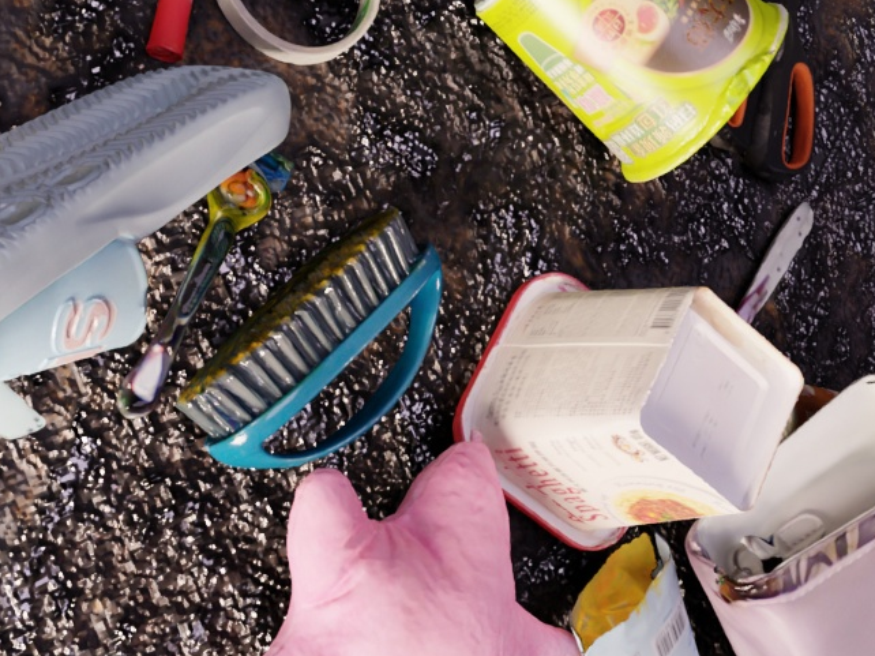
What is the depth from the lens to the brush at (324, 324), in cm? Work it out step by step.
Edge pixels: (215, 459), (437, 252)
Physical span across the view ~ 13.5 cm
Apparent span = sqrt((437 - 215)**2 + (459 - 252)**2) = 304 px
Focal length ~ 1250 px
Depth = focal length * physical span / apparent span = 1250 * 13.5 / 304 = 55.5 cm
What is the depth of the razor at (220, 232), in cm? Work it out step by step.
Edge pixels: (274, 151), (119, 408)
Physical span across the view ~ 13.2 cm
Apparent span = sqrt((274 - 119)**2 + (408 - 151)**2) = 300 px
Depth = focal length * physical span / apparent span = 1250 * 13.2 / 300 = 55.0 cm
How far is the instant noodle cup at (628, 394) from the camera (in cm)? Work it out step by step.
Edge pixels: (456, 410), (793, 410)
Physical span across the view ~ 15.9 cm
Apparent span = 793 - 456 = 337 px
Depth = focal length * physical span / apparent span = 1250 * 15.9 / 337 = 59.0 cm
